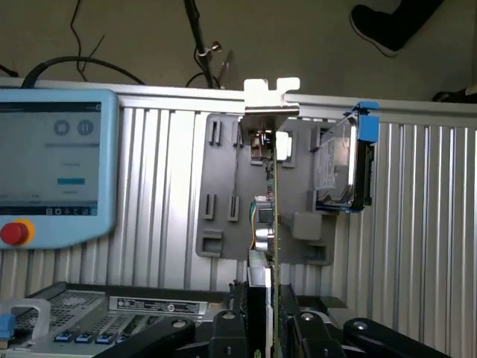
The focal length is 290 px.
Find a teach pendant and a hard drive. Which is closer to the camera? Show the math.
Teach pendant: at (51, 164), depth ≈ 41.9 cm
Hard drive: at (339, 168), depth ≈ 33.1 cm
Compare the depths: 33.1 < 41.9
Closer: hard drive
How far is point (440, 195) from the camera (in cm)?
45.3
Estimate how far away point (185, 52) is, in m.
1.365
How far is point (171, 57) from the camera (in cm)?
136.3
